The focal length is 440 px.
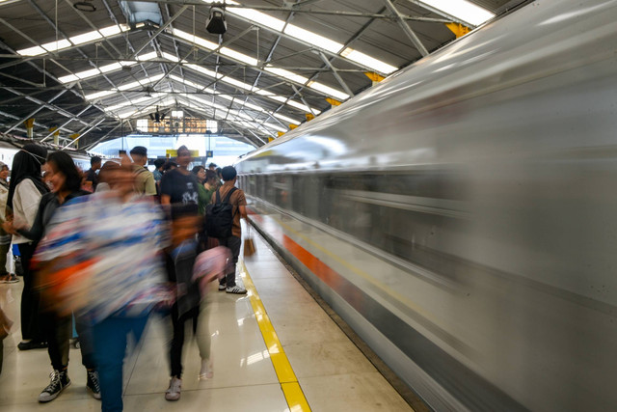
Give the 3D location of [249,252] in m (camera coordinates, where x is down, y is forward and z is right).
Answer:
(0.50, 4.84, -0.64)

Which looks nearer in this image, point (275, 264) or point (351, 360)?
point (351, 360)

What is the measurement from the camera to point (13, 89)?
64.3 ft

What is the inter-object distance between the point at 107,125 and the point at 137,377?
36416mm

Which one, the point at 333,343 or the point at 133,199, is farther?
the point at 333,343

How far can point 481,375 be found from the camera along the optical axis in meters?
1.97

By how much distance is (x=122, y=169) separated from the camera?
272cm

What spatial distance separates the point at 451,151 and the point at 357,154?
1483mm

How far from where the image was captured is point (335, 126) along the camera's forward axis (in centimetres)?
445

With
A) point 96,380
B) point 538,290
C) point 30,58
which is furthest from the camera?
point 30,58

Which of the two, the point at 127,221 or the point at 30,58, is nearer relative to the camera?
the point at 127,221

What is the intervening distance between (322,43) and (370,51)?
1608mm

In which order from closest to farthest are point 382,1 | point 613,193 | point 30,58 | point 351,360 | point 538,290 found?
point 613,193 < point 538,290 < point 351,360 < point 382,1 < point 30,58

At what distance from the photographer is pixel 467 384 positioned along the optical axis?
2094mm

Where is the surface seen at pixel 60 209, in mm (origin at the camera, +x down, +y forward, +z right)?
(21, 2449, -1367)

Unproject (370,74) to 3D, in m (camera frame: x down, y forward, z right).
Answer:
(-3.94, 13.35, 1.87)

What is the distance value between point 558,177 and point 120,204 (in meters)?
2.17

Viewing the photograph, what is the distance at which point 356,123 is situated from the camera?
3.80m

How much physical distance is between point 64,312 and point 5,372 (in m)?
1.78

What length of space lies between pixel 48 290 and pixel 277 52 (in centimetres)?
1449

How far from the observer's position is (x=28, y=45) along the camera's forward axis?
15062 millimetres

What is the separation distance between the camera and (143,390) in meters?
3.30

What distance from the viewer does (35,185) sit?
12.3 ft
